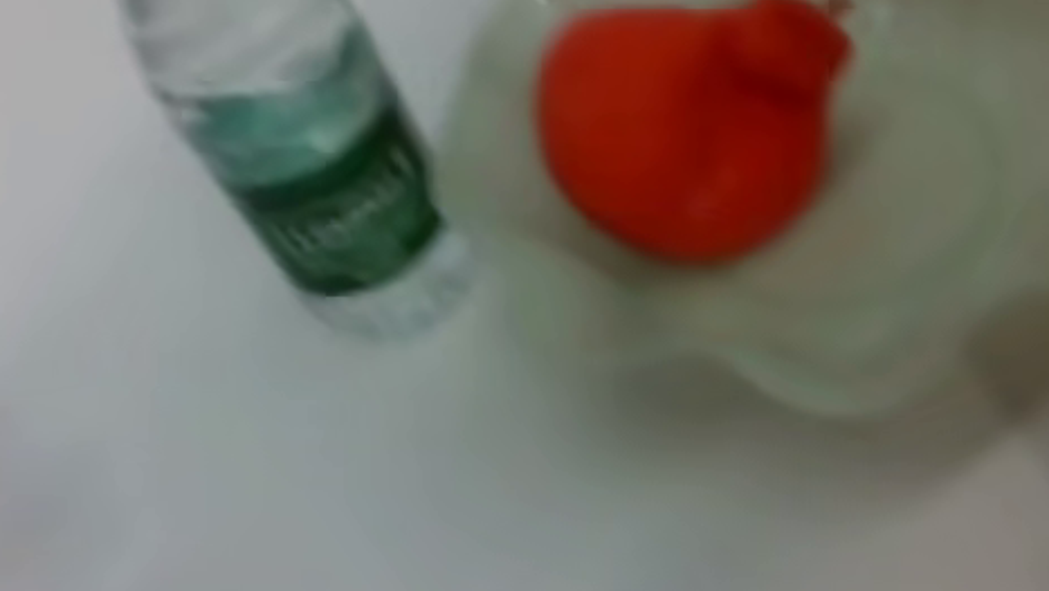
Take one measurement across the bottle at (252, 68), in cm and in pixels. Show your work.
Real size ≈ 5.5 cm
Edges: (174, 119), (350, 5)
Size in pixels = √((350 − 174)² + (119 − 5)²) = 210 px
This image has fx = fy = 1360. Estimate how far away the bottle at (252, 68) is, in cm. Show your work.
Depth = focal length × real size ÷ size in pixels = 1360 × 5.5 ÷ 210 = 35.6 cm
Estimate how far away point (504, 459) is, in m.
0.388
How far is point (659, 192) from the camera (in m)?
0.371
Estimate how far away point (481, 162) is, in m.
0.393
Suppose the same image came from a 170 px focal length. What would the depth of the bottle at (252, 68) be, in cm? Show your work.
Depth = focal length × real size ÷ size in pixels = 170 × 5.5 ÷ 210 = 4.5 cm
